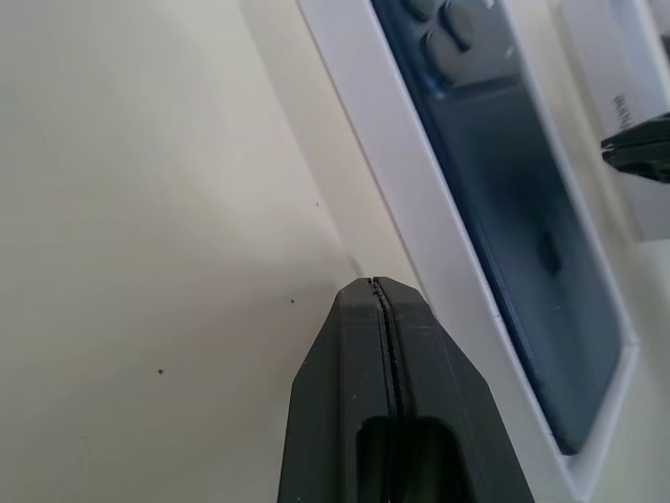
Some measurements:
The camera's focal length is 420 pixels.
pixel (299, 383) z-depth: 7 centimetres
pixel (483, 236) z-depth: 12 centimetres
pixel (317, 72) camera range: 12 centimetres
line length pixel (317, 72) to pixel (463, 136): 5 centimetres
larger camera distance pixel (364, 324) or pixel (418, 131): pixel (418, 131)
